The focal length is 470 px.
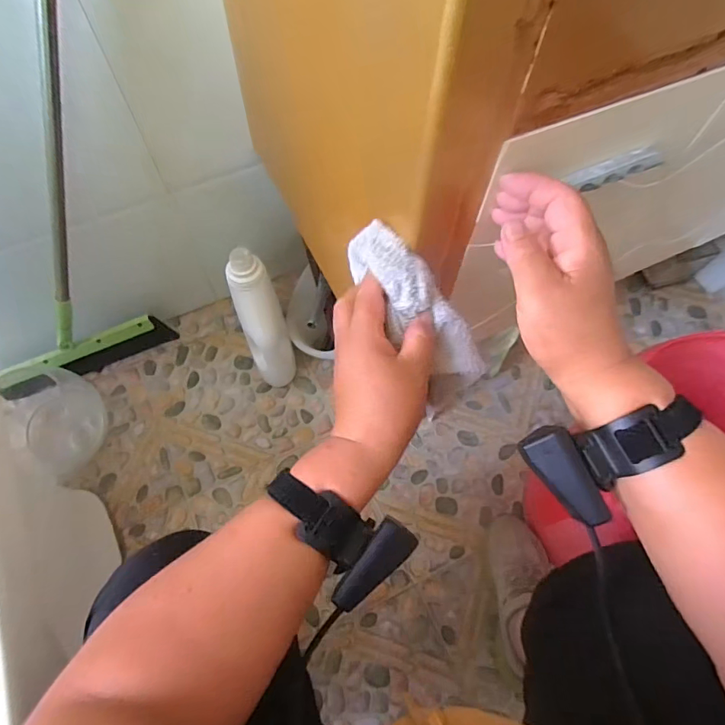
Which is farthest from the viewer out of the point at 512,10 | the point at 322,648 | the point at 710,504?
the point at 322,648

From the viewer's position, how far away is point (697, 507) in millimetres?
274

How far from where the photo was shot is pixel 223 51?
0.681 metres

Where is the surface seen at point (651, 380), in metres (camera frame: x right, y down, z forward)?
(0.180, 0.012, 0.296)

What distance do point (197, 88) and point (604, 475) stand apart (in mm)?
713

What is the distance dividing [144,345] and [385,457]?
2.524 feet

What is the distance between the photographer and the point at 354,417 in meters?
0.337

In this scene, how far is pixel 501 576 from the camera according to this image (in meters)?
0.726

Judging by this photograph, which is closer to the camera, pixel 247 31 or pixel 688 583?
pixel 688 583

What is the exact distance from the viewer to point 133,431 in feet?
2.870

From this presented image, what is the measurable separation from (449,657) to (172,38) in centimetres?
96.8

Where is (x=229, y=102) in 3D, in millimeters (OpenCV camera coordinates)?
(-202, -391, 737)

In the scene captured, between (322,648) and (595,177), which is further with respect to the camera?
(322,648)

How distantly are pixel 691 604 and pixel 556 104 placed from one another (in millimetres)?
315

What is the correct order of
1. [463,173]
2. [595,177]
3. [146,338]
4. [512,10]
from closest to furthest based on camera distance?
1. [512,10]
2. [463,173]
3. [595,177]
4. [146,338]

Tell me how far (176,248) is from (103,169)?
202 millimetres

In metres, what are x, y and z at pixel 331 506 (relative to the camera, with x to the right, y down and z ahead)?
(-0.021, 0.096, 0.303)

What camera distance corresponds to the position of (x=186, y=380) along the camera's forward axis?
3.033 feet

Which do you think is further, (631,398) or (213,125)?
(213,125)

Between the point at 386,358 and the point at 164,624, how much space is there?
0.212 m

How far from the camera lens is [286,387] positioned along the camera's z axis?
90.7 centimetres

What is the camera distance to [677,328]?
1.003 m

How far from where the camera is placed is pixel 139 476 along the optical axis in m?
0.849
